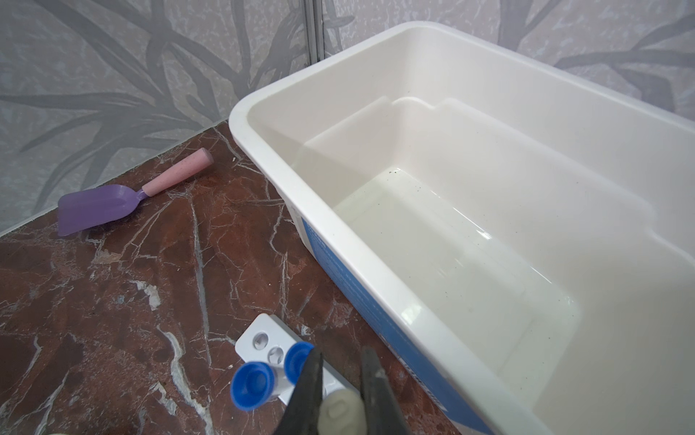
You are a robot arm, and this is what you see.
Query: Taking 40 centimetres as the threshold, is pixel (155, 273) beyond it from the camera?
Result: No.
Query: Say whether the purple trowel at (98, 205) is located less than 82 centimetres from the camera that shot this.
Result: Yes.
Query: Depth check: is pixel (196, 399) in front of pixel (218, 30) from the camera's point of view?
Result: Yes.
